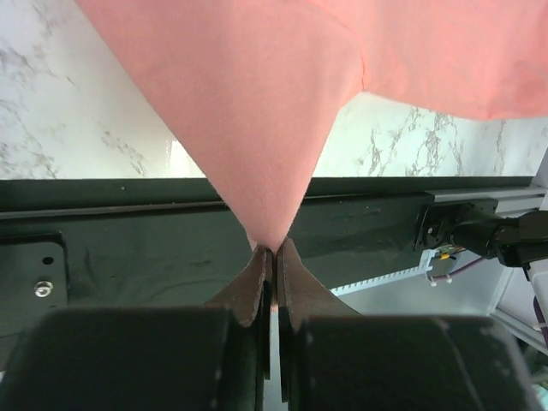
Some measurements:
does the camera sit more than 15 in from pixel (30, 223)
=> No
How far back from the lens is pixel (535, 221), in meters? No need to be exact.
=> I'd estimate 0.41 m.
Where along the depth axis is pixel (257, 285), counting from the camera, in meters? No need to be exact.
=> 0.09 m.
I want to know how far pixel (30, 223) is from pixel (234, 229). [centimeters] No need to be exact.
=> Just about 15 cm.
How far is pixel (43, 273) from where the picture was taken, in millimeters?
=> Its depth is about 227 mm.
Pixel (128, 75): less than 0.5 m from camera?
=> Yes
